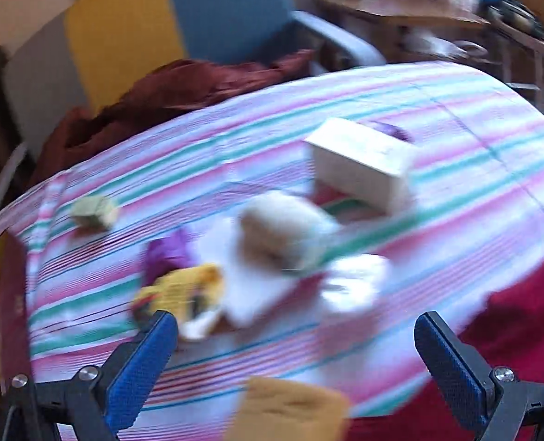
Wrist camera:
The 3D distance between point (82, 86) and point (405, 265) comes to 42.0 inches.
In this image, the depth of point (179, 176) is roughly 13.8 inches.
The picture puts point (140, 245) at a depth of 11.5 inches.
